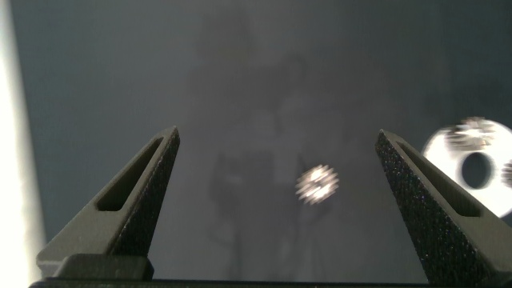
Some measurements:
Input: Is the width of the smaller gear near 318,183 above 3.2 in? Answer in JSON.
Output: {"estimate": false}
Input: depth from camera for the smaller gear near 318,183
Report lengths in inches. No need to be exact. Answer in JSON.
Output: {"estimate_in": 14}
